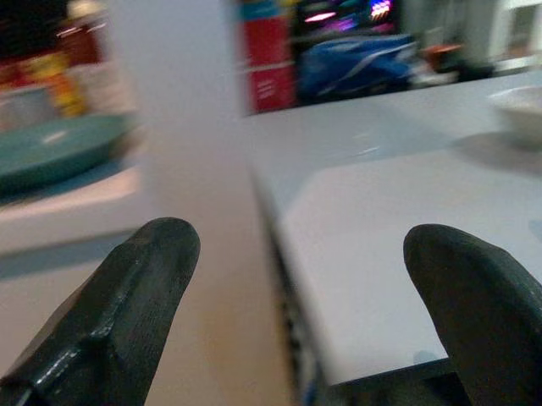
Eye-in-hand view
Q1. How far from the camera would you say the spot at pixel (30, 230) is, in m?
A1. Maybe 0.294 m.

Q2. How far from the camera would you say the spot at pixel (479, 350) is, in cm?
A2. I'd estimate 7.1 cm.

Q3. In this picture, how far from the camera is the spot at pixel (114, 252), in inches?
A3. Close to 2.9 in.

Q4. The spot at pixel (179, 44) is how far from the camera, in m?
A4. 0.244 m or so.

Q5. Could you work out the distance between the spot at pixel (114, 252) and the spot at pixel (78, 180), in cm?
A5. Roughly 31.1 cm.

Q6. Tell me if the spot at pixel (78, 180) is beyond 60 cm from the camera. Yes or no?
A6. No.

